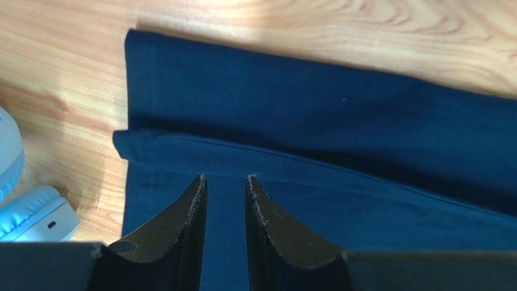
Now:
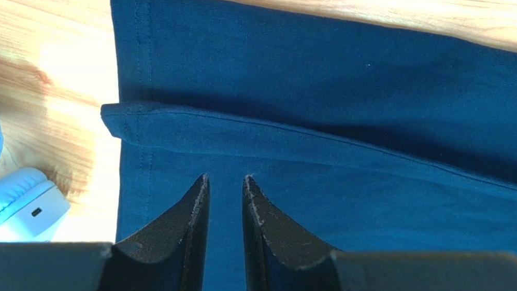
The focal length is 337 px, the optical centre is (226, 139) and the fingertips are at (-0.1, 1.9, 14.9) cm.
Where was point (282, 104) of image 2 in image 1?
[270, 132]
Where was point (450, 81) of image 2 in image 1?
[413, 114]
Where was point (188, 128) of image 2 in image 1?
[188, 152]
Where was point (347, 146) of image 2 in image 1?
[328, 169]
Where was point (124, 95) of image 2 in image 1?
[132, 123]
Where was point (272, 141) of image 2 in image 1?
[261, 164]
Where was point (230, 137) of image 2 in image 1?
[225, 160]
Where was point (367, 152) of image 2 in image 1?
[344, 175]
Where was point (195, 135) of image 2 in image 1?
[193, 158]
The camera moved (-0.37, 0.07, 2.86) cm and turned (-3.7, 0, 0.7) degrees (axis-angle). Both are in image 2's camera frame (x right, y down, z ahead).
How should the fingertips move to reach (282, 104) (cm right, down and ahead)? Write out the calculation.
In image 1: (270, 132)
Lens distortion: small
With the camera's turn undone = (270, 132) rotated by (3.7, 0, -0.7) degrees = (270, 110)
Shift in x = 270 − 282 = -12 px
Pixels from centre = 270 − 226 = 44 px
Depth = (focal length × move right − pixels from centre × move ahead) / shift = (337 × (-0.37) − 44 × 2.86) / (-12) = (-124.69 − 125.84) / (-12) = -250.53 / (-12) = 20.9 cm
Right of the camera = (x − centre x) × depth / focal length = (282 − 226) × 20.9 / 337 = 3.5 cm
Down from the camera = (y − centre y) × depth / focal length = (104 − 139) × 20.9 / 337 = -2.2 cm
From the fingertips = (right, down, depth) − fingertips = (3.5, -2.2, 20.9) − (-0.1, 1.9, 14.9) = (3.6, -4.1, 6.0) cm
Between the fingers? no
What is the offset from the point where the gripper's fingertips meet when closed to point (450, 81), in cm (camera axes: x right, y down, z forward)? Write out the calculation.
In image 1: (413, 114)
Lens distortion: small
With the camera's turn undone = (413, 114) rotated by (3.7, 0, -0.7) degrees = (414, 90)
Shift in x = 414 − 450 = -36 px
Pixels from centre = 414 − 226 = 188 px
Depth = (focal length × move right − pixels from centre × move ahead) / shift = (337 × (-0.37) − 188 × 2.86) / (-36) = (-124.69 − 537.68) / (-36) = -662.37 / (-36) = 18.4 cm
Right of the camera ≈ 12.4 cm
Down from the camera ≈ -3.2 cm
From the fingertips = (right, down, depth) − fingertips = (12.4, -3.2, 18.4) − (-0.1, 1.9, 14.9) = (12.5, -5.1, 3.5) cm
Between the fingers? no
